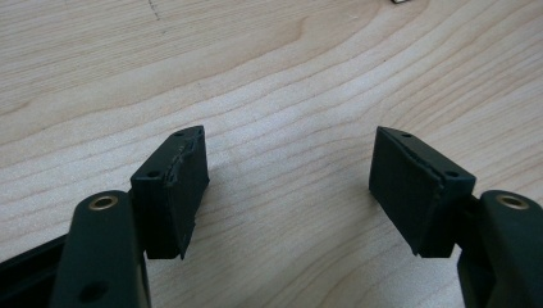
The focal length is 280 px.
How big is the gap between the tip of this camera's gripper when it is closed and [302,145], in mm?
11

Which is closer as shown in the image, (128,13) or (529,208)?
(529,208)

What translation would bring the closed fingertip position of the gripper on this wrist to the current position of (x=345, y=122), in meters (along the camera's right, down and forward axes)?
(0.027, -0.009, 0.014)

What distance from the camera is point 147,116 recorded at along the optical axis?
11.8 centimetres

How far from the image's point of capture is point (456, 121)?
0.125 m

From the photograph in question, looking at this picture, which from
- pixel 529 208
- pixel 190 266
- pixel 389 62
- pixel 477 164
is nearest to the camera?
pixel 529 208

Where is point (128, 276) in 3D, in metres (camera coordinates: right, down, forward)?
(-0.024, 0.021, 0.047)

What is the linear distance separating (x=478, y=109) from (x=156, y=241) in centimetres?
14.5

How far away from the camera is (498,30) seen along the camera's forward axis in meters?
0.154

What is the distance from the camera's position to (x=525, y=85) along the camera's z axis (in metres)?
0.137

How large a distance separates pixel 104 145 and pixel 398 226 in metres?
0.111

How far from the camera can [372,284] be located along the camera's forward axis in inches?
3.68

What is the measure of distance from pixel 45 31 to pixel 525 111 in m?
0.234

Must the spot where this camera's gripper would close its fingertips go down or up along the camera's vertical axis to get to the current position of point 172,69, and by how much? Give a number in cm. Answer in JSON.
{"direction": "up", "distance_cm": 3.5}

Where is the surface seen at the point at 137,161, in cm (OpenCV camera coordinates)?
(-5.3, 0.3, 10.9)

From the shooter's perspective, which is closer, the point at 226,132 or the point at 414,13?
the point at 226,132

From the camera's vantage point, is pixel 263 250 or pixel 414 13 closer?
pixel 263 250

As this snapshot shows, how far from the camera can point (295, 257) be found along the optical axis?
0.096 meters

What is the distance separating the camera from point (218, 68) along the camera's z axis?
13.1 cm

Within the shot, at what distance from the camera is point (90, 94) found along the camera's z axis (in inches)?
4.76

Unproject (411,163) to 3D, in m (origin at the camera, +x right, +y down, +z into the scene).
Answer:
(0.038, 0.003, 0.076)

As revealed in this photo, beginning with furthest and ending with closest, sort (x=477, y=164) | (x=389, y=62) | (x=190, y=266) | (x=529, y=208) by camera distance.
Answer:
(x=389, y=62) → (x=477, y=164) → (x=190, y=266) → (x=529, y=208)

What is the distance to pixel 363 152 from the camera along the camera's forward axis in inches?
4.55

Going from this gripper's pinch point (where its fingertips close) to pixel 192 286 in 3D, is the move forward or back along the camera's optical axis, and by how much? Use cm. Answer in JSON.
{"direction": "back", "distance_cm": 1.7}

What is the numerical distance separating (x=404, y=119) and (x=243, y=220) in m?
0.083

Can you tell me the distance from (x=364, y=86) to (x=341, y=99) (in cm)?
1.4

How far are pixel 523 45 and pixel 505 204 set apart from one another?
0.456ft
